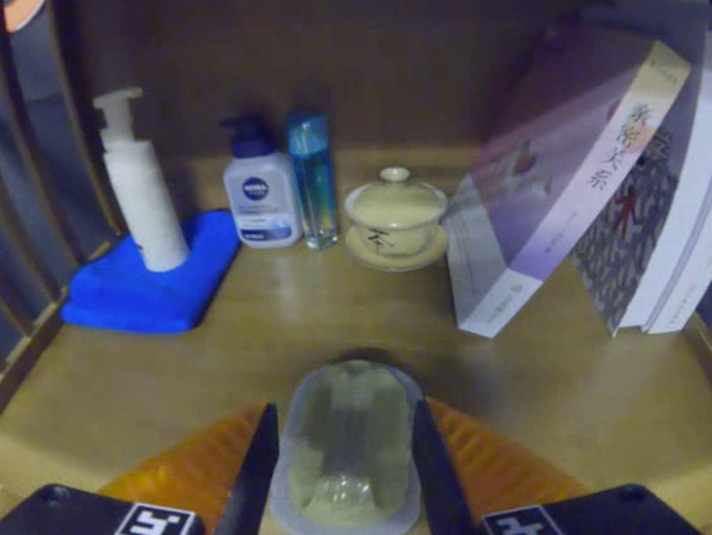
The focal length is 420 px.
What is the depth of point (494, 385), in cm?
23.3
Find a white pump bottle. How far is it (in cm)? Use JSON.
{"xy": [141, 189], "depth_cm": 32.3}
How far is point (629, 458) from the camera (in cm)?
16.6
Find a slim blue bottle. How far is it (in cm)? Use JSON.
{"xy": [312, 177], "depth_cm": 33.9}
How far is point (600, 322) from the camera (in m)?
0.264
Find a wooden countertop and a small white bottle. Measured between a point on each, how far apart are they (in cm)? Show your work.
Wooden countertop: at (592, 406), depth ≈ 20.5 cm
Small white bottle: at (261, 196), depth ≈ 35.3 cm
Gap across the image ≈ 27.3 cm
Depth gap = 35.3 - 20.5 = 14.8 cm
Straight-line distance = sqrt(gap across the image^2 + depth gap^2) = sqrt(27.3^2 + 14.8^2) = 31.1 cm
